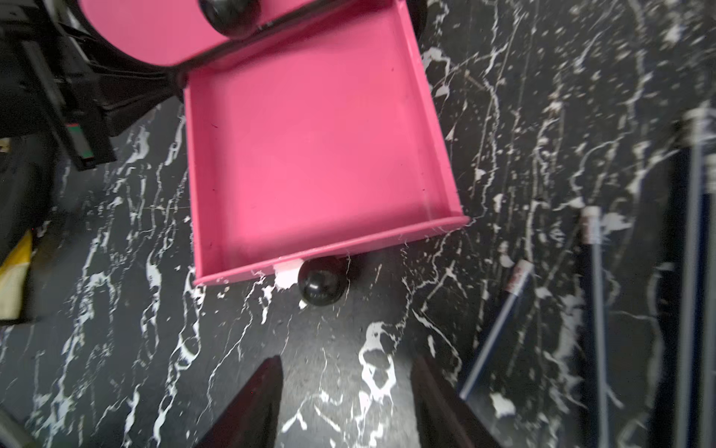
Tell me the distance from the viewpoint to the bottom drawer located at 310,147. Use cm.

Roughly 19.7 centimetres.

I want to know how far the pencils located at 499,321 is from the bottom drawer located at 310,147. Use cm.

About 16.8 centimetres apart.

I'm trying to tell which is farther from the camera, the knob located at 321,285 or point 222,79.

That would be point 222,79.

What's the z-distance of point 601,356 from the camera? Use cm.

Depth: 12.6 centimetres.

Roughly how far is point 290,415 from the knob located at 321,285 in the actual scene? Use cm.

My estimate is 9.4 centimetres.

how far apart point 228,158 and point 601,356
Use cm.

About 26.8 centimetres, straight-line.

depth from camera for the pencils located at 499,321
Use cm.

About 14.2 centimetres from the camera.

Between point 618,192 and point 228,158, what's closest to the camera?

Point 618,192 is nearer the lens.

